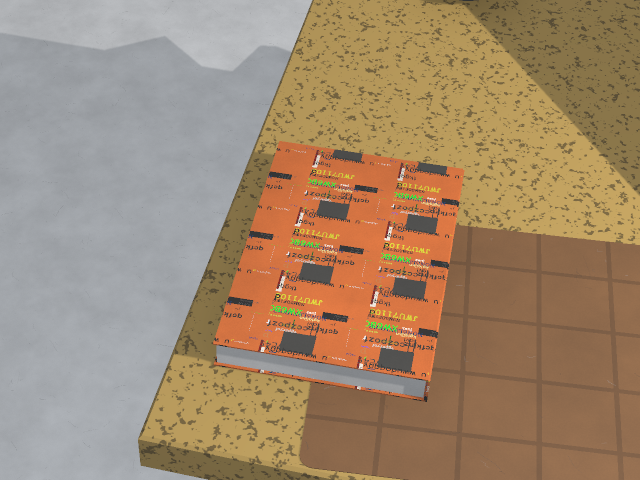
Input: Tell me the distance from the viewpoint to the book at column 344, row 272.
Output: 78.3 centimeters
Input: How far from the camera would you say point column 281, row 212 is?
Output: 81.9 centimeters
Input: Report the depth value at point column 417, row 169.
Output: 85.4 centimeters
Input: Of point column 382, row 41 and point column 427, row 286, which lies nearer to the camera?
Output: point column 427, row 286
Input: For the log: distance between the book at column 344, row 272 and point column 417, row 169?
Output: 11.0 centimeters
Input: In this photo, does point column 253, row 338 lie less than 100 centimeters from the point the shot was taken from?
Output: yes
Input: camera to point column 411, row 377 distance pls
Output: 72.6 centimeters
